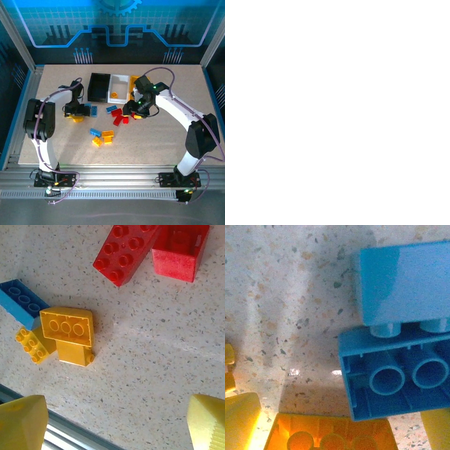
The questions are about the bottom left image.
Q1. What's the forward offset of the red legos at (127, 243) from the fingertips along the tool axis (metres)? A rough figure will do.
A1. 0.12

